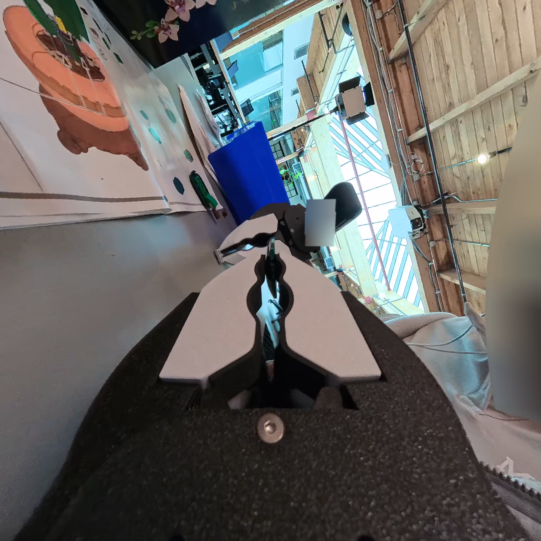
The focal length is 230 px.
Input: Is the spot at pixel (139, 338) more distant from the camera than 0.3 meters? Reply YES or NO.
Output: NO
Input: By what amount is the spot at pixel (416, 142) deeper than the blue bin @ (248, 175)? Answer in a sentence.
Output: Subtracting the depth of the blue bin @ (248, 175) from that of the spot at pixel (416, 142) gives 3.281 meters.
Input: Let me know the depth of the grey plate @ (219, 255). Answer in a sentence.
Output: The grey plate @ (219, 255) sits 0.262 meters from the camera.
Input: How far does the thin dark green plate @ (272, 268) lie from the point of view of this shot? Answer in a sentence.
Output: Along the camera's viewing axis, the thin dark green plate @ (272, 268) is 0.133 meters out.
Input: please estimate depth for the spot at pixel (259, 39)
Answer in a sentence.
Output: In this image, the depth of the spot at pixel (259, 39) is roughly 3.629 meters.
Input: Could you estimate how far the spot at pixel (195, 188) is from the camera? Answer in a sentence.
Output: The camera is separated from the spot at pixel (195, 188) by 0.269 meters.
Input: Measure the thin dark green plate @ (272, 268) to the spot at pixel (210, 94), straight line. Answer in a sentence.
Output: The actual distance between the thin dark green plate @ (272, 268) and the spot at pixel (210, 94) is close to 4.060 meters.
